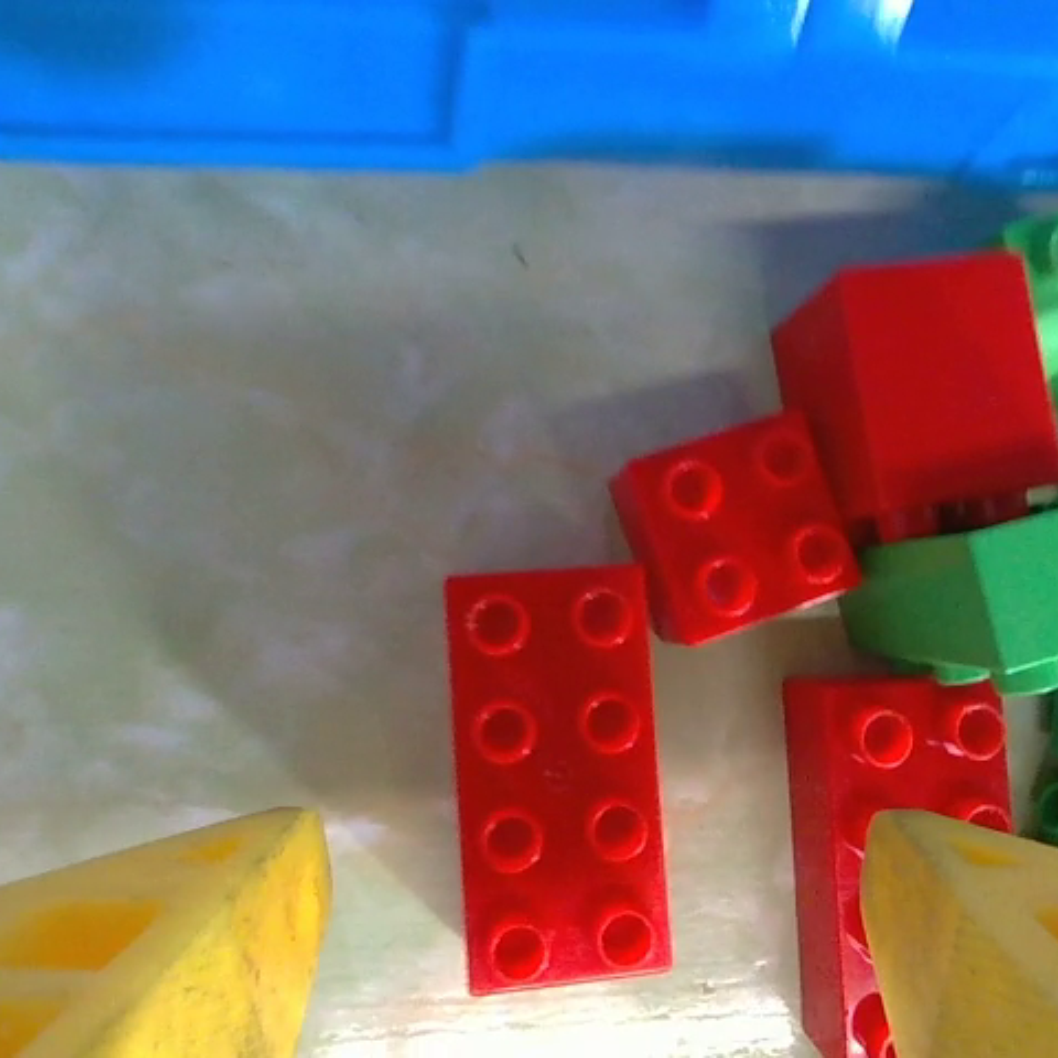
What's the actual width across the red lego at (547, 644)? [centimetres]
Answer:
3.0cm
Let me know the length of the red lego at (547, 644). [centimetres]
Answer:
6.2cm
